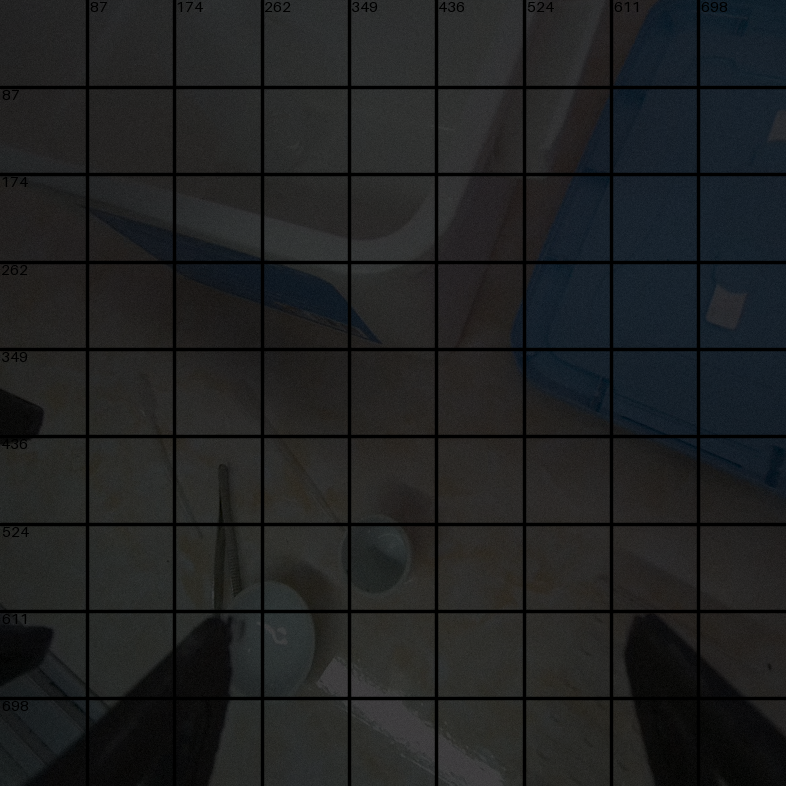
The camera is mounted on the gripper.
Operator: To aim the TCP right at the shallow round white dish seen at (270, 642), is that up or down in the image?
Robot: down
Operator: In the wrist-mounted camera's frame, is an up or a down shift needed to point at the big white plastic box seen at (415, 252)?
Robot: up
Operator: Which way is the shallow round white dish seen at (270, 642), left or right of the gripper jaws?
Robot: left
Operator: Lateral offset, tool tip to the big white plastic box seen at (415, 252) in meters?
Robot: 0.002 m left
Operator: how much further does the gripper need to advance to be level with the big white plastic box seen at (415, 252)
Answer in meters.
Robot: 0.099 m
